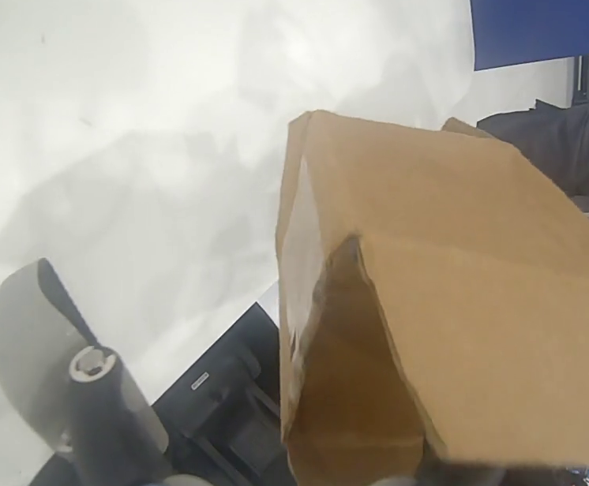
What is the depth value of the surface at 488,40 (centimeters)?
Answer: Roughly 52.8 centimeters from the viewpoint.
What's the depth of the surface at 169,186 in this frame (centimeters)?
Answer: Depth: 22.2 centimeters.
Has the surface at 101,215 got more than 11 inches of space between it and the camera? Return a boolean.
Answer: False
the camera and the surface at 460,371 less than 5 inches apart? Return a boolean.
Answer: True
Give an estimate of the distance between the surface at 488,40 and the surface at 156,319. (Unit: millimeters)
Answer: About 568 millimeters apart.
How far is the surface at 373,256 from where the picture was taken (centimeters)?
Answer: The surface at 373,256 sits about 7.3 centimeters away.
